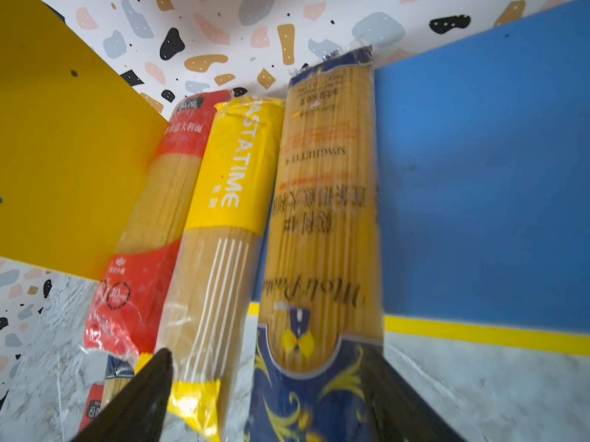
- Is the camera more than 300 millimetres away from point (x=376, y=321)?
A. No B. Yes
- A
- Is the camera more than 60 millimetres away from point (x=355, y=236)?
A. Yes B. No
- A
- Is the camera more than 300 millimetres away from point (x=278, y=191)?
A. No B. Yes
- A
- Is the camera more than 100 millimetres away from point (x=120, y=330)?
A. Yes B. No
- A
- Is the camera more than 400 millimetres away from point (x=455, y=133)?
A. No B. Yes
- A
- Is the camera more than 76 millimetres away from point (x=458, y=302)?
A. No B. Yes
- B
